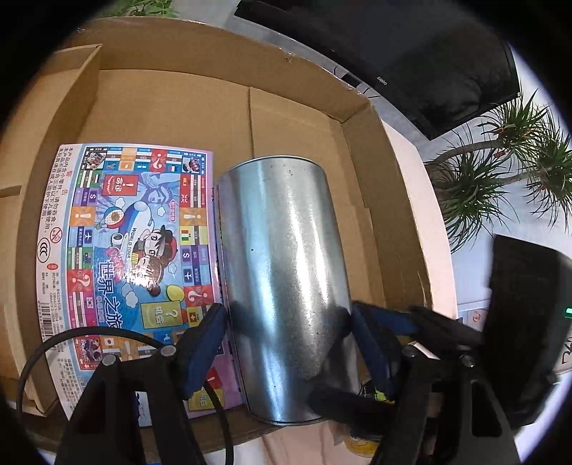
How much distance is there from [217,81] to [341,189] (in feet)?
0.679

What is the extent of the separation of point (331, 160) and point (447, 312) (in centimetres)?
49.0

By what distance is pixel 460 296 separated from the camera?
1211 millimetres

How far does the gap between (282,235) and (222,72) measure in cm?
22.3

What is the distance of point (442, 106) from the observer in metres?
0.620

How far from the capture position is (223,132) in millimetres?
194

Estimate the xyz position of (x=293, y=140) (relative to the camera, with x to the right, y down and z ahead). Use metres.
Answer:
(0.008, -0.126, 0.245)

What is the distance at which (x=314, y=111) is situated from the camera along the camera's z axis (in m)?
0.280

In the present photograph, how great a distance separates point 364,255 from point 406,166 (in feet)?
1.361

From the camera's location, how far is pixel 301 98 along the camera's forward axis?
0.834 ft

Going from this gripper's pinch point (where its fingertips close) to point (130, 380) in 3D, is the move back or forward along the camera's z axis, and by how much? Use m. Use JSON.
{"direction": "back", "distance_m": 0.074}

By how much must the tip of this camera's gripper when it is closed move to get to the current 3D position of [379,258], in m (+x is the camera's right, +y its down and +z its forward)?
(0.116, -0.018, 0.129)

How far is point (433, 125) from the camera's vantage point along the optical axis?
2.463ft

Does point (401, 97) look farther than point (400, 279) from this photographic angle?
Yes

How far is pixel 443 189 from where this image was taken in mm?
963

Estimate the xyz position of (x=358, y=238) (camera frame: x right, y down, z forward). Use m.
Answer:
(0.085, -0.008, 0.255)

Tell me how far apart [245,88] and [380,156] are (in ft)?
0.643

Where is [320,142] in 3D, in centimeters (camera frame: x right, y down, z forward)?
(4.5, -13.7, 27.1)

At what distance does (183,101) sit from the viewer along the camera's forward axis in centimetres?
17.5

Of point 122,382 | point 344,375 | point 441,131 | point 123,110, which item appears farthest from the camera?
point 441,131

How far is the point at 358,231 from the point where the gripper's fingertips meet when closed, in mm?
164

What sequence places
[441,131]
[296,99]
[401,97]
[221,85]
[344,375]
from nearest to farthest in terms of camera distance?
[344,375] < [221,85] < [296,99] < [401,97] < [441,131]

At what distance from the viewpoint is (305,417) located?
9.5 centimetres

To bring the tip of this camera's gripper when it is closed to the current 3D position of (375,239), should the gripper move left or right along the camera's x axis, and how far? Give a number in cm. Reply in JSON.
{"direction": "right", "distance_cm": 11.2}

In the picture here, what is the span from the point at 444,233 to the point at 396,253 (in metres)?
0.478

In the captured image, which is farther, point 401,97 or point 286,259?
point 401,97

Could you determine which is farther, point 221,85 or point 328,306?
point 221,85
